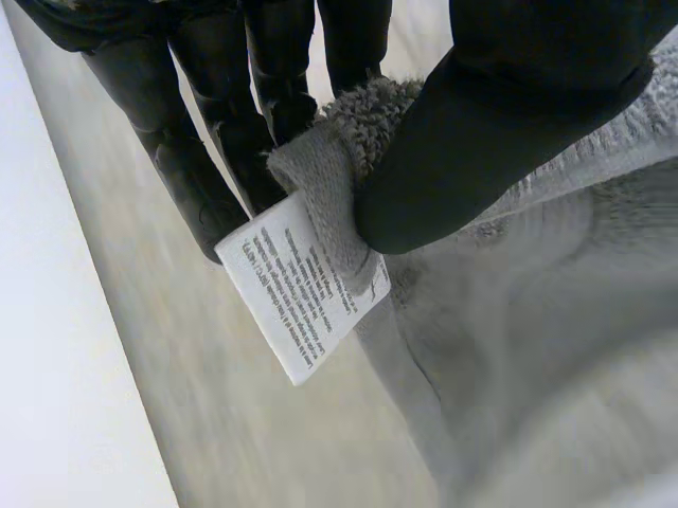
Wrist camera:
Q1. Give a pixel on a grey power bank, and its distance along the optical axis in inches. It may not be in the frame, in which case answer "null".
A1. null

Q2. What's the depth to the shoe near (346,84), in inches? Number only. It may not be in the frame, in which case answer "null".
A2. null

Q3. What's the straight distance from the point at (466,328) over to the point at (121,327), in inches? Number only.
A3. 19.4

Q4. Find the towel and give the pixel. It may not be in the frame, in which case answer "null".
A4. (530,361)

